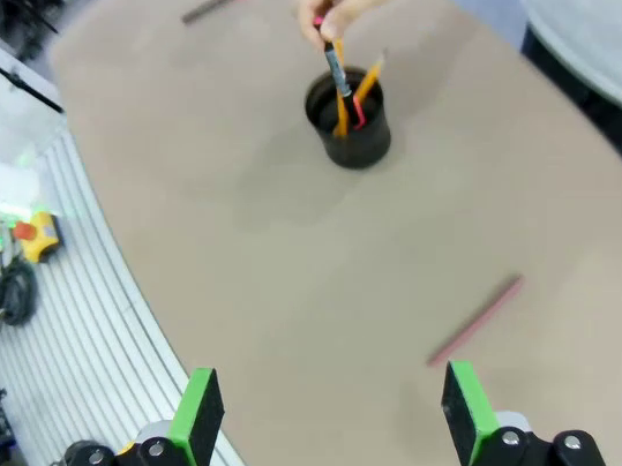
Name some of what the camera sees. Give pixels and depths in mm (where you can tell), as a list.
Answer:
- black mesh pen holder (349, 122)
- reddish-brown pencil (474, 321): 426 mm

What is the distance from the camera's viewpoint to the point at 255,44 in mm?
583

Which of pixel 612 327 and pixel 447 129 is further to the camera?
pixel 447 129

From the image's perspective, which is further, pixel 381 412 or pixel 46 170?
pixel 46 170

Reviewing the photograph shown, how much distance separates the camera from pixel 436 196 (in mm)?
466

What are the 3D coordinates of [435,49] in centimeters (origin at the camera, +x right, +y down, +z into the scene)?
(16.5, -24.9, 51.0)

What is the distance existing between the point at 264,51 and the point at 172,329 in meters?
0.411

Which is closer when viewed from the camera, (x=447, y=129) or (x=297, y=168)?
(x=447, y=129)

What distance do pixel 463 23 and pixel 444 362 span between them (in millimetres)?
448

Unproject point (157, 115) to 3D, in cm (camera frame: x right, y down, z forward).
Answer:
(-23.5, -18.1, 59.9)

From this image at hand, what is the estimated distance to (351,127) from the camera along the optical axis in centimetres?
44.4

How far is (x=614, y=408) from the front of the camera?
35.7 cm

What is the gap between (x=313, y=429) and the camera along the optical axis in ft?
1.457

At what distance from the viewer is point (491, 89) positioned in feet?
1.569

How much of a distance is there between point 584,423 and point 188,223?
550 mm

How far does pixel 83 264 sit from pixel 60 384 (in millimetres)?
253

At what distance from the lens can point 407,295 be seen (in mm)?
451

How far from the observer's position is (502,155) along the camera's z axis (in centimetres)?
45.7
